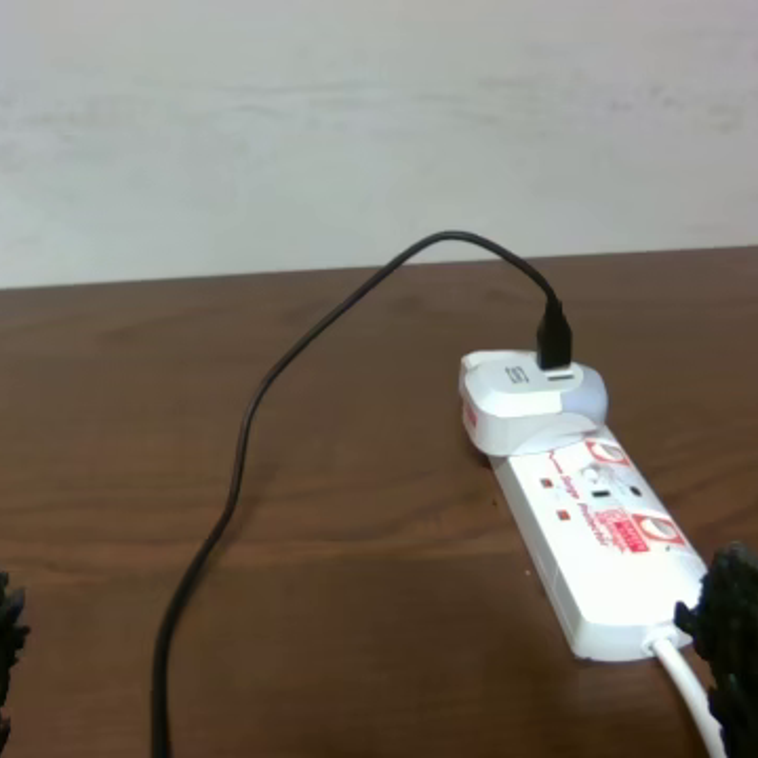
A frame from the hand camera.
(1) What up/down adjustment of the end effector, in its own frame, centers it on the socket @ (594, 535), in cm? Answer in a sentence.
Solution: Go 11.6 centimeters down.
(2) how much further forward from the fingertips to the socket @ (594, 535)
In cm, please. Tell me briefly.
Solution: Looks like 17.1 centimeters.
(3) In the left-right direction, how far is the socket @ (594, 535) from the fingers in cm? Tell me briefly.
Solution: Something like 11.2 centimeters right.
